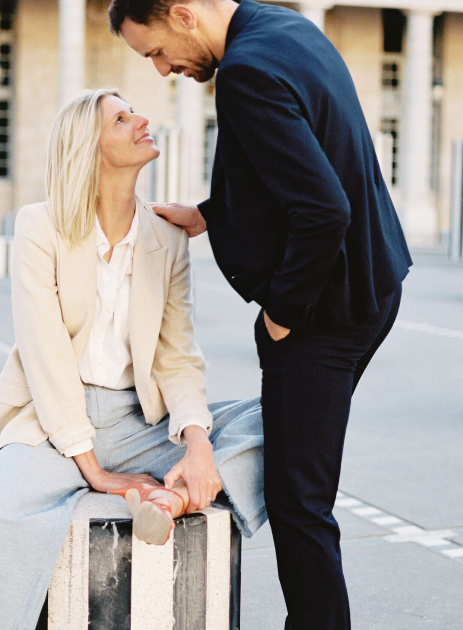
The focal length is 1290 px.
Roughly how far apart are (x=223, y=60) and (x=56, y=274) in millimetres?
675

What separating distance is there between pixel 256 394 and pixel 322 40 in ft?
16.7

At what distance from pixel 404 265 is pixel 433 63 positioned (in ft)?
119

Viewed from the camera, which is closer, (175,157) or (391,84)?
(175,157)

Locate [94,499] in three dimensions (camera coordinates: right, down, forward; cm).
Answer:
(-31, 42, 293)

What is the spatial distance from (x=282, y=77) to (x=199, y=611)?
117cm

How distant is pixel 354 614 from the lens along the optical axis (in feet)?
12.9

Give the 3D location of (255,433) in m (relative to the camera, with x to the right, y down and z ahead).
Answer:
(0.06, 0.28, 3.11)

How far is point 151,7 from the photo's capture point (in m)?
2.84

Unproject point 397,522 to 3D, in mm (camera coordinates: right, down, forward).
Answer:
(644, 803, 5025)

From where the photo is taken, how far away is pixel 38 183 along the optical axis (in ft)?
114

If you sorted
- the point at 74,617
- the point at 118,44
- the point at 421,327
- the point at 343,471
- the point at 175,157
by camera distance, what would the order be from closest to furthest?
the point at 74,617 → the point at 343,471 → the point at 421,327 → the point at 175,157 → the point at 118,44

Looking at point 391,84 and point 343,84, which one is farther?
point 391,84

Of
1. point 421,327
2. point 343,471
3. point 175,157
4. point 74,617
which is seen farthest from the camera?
point 175,157

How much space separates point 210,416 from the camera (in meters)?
3.14

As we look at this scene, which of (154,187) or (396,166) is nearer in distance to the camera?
(154,187)

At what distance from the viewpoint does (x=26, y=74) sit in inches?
1341

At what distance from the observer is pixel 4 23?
34.3 m

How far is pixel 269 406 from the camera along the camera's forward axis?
2.91 meters

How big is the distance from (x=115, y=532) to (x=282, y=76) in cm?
103

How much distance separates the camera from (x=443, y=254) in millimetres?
25601

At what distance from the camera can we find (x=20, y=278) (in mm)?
3019

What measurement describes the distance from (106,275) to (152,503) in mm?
683
